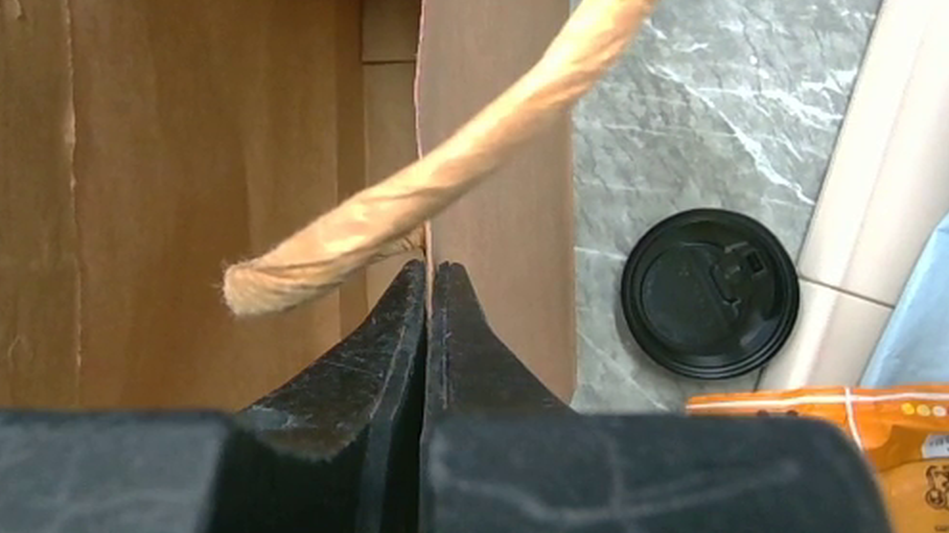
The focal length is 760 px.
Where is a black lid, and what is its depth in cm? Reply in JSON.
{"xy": [708, 277], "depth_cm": 41.5}
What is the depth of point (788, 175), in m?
0.43
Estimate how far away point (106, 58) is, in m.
0.20
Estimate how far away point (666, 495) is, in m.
0.03
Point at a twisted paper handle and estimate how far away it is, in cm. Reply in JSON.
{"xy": [367, 229], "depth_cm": 10.9}
